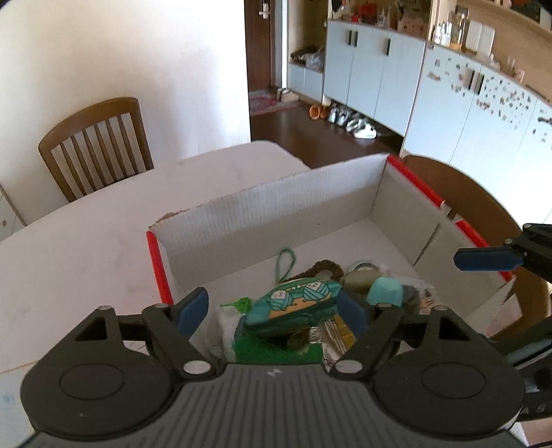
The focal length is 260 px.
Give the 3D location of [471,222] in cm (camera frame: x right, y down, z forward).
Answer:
(40.1, -1.6, 41.2)

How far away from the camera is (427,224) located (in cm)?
26.3

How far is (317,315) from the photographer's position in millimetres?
179

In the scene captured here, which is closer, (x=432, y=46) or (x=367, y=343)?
(x=367, y=343)

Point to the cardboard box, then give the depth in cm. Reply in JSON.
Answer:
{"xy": [276, 210], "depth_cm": 27.2}

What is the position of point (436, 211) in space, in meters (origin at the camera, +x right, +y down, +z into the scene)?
(0.178, -0.020, 0.244)

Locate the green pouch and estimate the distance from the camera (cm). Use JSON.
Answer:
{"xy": [293, 303], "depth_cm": 18.2}

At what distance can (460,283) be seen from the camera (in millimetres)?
234

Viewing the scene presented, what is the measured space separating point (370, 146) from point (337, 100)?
602 mm

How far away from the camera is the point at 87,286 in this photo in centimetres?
28.6

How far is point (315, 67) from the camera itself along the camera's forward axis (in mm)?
2213

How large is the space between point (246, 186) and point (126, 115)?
2.578ft

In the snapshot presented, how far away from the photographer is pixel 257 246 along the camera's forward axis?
295 mm

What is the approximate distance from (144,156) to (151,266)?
848 millimetres

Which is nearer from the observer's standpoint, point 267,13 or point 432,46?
point 432,46

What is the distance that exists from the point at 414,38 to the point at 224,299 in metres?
1.979

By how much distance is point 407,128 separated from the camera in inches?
66.72

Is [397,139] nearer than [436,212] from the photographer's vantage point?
No

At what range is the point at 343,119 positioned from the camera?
2.160 metres
